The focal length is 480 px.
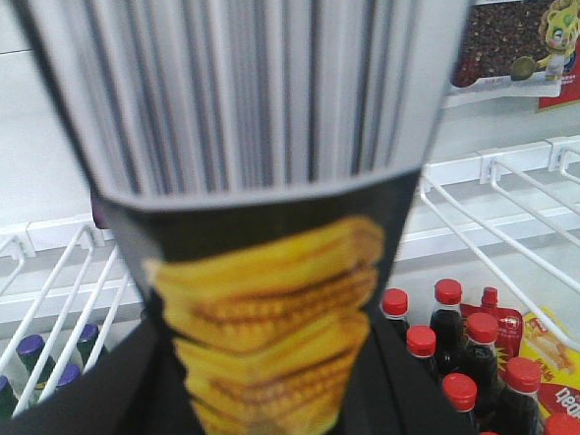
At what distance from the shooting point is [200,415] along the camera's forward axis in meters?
0.075

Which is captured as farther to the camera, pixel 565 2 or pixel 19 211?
pixel 19 211

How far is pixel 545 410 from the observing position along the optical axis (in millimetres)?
626

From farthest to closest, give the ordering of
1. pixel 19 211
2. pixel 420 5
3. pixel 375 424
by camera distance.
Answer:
1. pixel 19 211
2. pixel 375 424
3. pixel 420 5

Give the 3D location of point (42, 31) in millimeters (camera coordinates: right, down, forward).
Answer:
(-25, -19, 49)

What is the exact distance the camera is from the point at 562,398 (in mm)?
625

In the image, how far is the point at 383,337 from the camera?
0.095m

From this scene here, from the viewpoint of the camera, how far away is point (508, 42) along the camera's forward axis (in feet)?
1.429

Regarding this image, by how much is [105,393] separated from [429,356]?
20.10 inches

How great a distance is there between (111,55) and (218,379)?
4.5 centimetres

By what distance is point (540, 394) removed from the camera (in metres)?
0.645

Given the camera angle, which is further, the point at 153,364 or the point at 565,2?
the point at 565,2

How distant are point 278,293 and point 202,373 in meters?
0.019

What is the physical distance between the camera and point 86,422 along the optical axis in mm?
63

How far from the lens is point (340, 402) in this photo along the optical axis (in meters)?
0.079

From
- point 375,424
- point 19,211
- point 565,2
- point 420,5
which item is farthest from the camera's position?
point 19,211

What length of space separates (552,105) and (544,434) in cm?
32.9

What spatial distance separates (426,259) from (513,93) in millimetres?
257

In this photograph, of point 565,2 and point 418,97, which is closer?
point 418,97

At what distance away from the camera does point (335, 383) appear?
0.074 m

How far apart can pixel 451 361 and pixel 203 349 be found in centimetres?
57.8

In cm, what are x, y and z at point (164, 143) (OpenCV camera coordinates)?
(-1.4, -0.8, 5.4)

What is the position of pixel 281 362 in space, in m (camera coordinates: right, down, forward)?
(-0.001, 0.020, 0.067)
